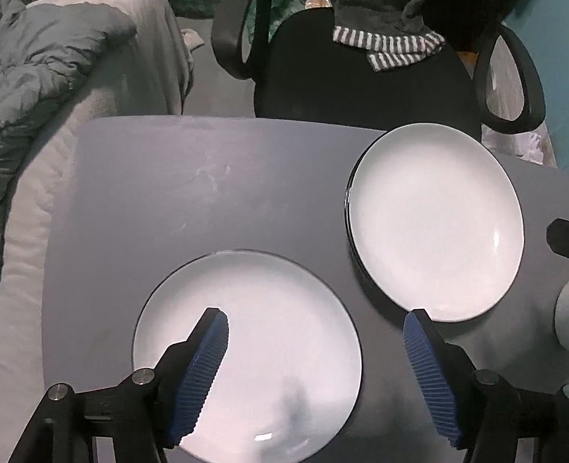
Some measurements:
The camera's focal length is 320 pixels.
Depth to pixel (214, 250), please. around 0.256 m
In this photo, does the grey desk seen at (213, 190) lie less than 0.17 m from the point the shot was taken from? no
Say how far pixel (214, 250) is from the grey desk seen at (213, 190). around 0.051 m
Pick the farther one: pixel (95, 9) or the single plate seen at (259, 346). pixel (95, 9)
